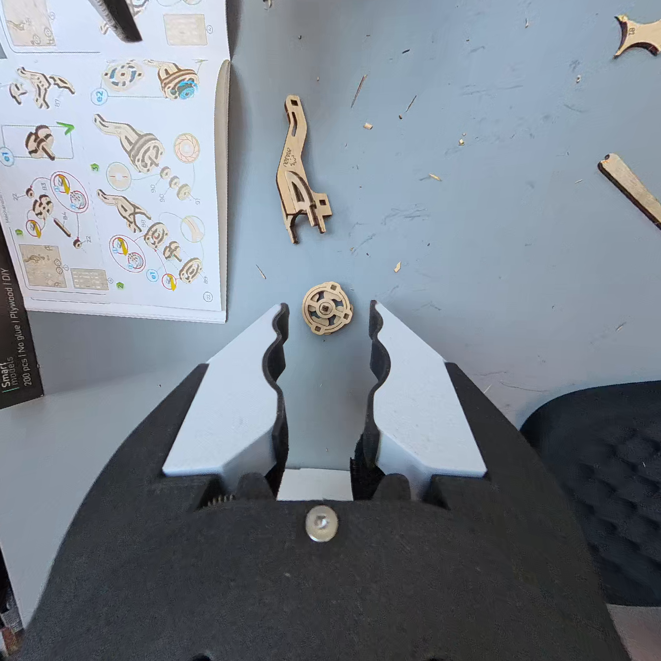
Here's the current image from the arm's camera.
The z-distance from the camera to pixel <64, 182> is 16.3 centimeters.
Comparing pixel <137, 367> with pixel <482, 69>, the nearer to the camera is pixel <482, 69>.
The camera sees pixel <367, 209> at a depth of 16.5 centimeters.
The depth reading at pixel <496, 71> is 15.2 centimeters.
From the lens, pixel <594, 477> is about 15.2 centimeters away.
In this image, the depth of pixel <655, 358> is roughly 16.0 centimeters.
